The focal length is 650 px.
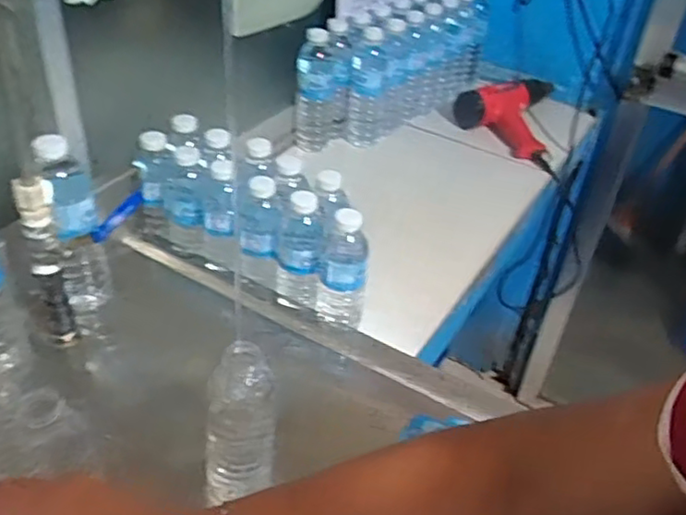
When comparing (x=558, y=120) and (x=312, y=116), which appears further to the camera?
(x=558, y=120)

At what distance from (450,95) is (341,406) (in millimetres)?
835

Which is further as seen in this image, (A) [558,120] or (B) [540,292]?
(B) [540,292]

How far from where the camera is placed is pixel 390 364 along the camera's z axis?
72.6 centimetres

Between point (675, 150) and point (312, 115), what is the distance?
1.586m

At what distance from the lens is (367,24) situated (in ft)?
3.649

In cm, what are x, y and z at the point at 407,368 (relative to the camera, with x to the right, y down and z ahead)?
(7.2, 12.3, 72.3)

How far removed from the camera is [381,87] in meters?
1.124

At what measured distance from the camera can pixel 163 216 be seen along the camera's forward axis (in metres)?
0.862

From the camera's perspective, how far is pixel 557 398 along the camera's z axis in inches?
71.70

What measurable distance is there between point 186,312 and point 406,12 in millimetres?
706

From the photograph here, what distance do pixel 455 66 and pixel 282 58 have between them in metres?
0.416

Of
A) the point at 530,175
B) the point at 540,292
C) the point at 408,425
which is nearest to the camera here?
the point at 408,425

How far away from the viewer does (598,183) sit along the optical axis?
4.897ft

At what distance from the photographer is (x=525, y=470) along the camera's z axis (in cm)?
38.1

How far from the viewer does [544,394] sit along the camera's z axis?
1.820 meters

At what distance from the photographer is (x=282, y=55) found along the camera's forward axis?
41.57 inches

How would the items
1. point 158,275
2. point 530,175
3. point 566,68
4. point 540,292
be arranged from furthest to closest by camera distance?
point 540,292 > point 566,68 > point 530,175 > point 158,275

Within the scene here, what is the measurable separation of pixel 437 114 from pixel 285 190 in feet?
1.820

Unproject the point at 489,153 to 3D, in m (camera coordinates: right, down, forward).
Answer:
(0.270, -0.192, 1.202)

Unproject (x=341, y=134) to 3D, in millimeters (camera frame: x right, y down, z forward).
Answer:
(-3, -223, 1187)

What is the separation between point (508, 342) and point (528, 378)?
14.8 cm

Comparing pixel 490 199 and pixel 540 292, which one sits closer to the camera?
pixel 490 199
